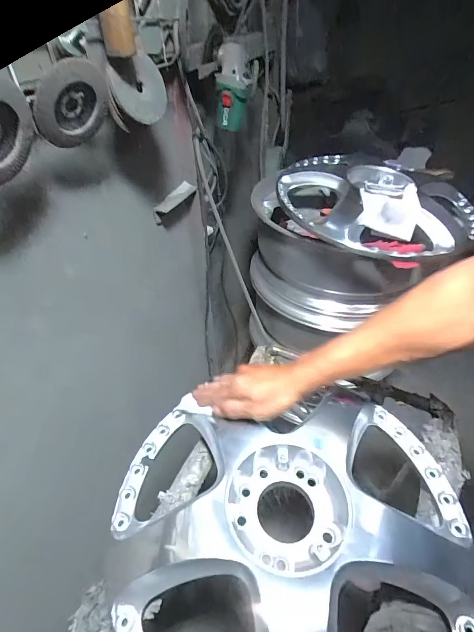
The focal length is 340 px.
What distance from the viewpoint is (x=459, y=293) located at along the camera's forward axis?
0.371 metres

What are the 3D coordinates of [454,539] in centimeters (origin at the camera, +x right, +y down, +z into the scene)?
(25.8, 26.4, 40.1)

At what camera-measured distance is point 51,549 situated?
27.24 inches

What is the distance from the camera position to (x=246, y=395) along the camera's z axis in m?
0.448

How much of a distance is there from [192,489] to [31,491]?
0.464 m

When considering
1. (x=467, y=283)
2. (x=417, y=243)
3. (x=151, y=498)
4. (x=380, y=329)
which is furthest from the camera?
(x=417, y=243)

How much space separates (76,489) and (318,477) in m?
0.577

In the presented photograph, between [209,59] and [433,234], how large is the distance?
1.805ft

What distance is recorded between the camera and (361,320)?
31.26 inches

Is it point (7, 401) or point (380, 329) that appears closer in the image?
point (380, 329)

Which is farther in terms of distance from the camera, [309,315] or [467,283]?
[309,315]

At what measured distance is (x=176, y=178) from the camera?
0.689m

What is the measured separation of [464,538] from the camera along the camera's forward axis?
0.402m

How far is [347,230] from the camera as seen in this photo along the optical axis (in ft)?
2.022

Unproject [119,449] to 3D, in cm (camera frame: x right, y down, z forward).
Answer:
(-28.0, 31.8, 80.9)

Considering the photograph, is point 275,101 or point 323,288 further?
point 275,101

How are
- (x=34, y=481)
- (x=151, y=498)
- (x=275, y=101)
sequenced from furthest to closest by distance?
(x=275, y=101), (x=34, y=481), (x=151, y=498)

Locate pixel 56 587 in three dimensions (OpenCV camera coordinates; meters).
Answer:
(-0.351, 0.528, 0.660)

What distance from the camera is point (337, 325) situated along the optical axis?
80.9 centimetres

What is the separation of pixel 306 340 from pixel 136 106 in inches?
26.23

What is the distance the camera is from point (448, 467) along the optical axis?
0.480 m

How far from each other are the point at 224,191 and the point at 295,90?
94.7 cm

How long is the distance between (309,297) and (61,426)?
640mm
